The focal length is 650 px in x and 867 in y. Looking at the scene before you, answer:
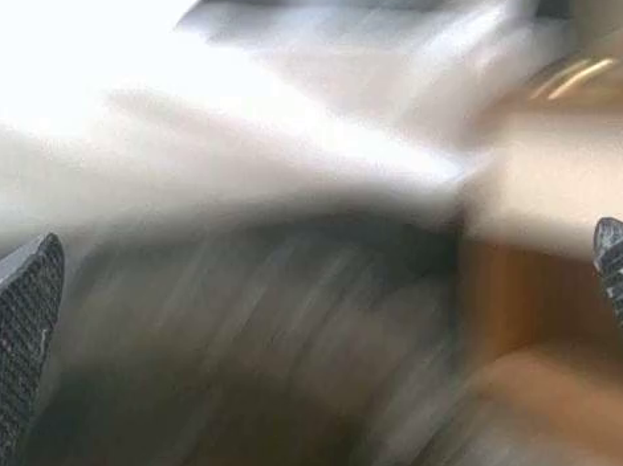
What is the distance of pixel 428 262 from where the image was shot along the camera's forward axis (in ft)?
3.511

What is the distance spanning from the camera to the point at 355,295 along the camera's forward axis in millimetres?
969

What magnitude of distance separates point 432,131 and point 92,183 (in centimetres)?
52.6

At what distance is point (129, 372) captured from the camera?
748 millimetres

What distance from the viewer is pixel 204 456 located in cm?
80.4

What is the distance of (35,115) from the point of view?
0.637 metres

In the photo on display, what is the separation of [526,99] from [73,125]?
68.9cm

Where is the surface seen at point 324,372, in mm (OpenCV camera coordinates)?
(16, 150, 924)

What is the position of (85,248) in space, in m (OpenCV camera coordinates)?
(-0.249, 0.013, 0.694)

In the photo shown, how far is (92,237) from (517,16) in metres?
0.769

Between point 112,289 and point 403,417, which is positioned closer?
point 112,289

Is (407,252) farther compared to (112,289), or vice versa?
(407,252)

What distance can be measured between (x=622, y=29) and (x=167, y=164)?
0.850 metres

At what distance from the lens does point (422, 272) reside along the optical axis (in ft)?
3.478

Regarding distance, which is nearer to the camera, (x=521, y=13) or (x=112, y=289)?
(x=112, y=289)

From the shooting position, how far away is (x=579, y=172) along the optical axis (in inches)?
36.28

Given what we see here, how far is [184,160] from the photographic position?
0.750 metres

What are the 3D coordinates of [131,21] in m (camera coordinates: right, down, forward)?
(-0.199, -0.175, 0.700)

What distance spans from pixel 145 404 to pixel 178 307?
0.096 m

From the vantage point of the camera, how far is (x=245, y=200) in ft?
2.657

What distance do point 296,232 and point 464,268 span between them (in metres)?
0.364
